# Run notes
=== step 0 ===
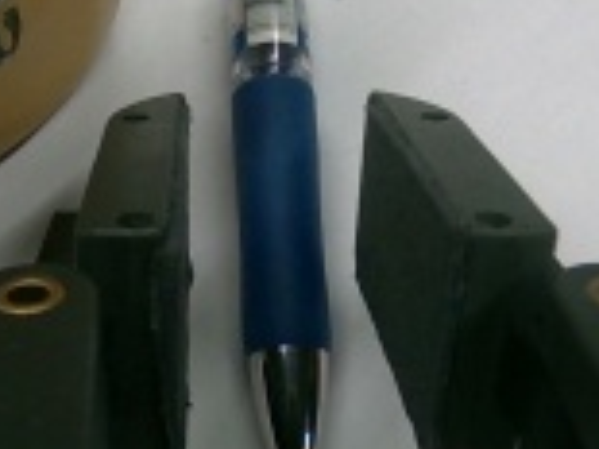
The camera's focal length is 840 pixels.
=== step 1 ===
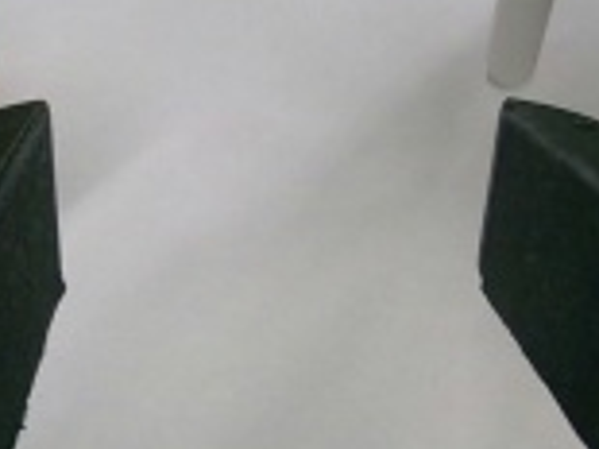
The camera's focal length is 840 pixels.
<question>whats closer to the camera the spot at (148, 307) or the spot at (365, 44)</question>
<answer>the spot at (148, 307)</answer>
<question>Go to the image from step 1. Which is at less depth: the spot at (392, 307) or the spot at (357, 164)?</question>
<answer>the spot at (392, 307)</answer>
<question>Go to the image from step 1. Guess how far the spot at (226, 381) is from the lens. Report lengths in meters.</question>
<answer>0.206 meters</answer>
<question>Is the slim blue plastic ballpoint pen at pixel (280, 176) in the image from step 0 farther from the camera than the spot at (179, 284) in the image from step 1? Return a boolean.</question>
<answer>false</answer>
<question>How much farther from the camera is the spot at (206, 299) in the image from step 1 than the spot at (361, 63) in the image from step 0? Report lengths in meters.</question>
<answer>0.092 meters</answer>
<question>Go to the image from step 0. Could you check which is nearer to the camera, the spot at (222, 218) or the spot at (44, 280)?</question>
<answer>the spot at (44, 280)</answer>
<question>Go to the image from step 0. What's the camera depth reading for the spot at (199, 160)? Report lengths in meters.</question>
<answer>0.123 meters</answer>
